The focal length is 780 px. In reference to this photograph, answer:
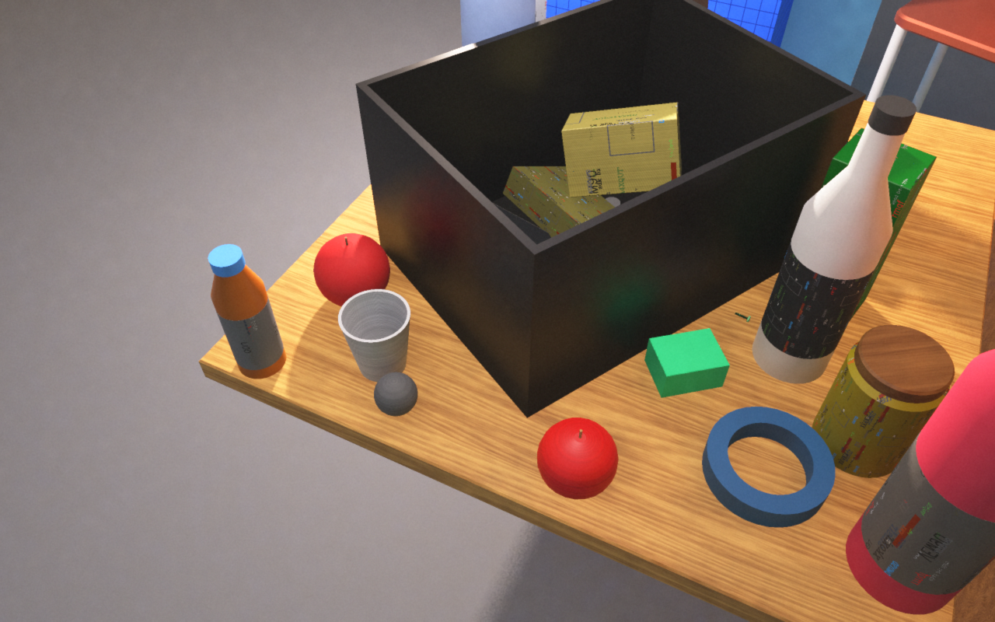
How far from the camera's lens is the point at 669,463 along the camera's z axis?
28.78 inches

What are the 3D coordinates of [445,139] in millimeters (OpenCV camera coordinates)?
(-58, -193, 876)

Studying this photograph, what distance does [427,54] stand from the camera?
2.58 meters

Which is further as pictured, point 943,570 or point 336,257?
point 336,257

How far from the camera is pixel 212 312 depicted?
1797mm

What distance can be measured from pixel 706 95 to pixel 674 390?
0.37m

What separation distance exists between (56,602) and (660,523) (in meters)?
1.15

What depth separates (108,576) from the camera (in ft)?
4.49

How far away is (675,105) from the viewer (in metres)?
0.88

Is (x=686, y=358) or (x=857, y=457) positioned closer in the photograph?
(x=857, y=457)

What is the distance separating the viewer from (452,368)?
809 mm

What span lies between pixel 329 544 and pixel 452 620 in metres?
0.27

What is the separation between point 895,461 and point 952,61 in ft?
7.76

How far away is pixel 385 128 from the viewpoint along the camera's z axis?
757mm

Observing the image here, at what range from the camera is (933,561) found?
574 millimetres

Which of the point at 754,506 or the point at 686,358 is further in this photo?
the point at 686,358

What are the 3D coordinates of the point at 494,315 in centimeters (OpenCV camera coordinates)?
(-0.3, 0.4, 72.4)
